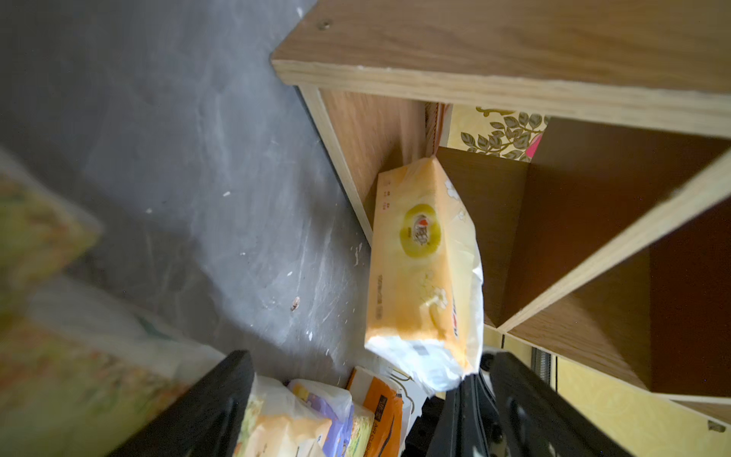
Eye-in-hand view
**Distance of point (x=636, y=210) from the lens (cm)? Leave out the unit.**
10.4

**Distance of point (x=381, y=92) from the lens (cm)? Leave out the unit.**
10.3

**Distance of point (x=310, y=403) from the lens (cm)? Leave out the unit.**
18.9

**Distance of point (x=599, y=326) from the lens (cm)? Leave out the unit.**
30.0

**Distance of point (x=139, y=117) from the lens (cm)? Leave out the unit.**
8.1

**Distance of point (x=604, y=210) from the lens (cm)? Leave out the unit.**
13.1

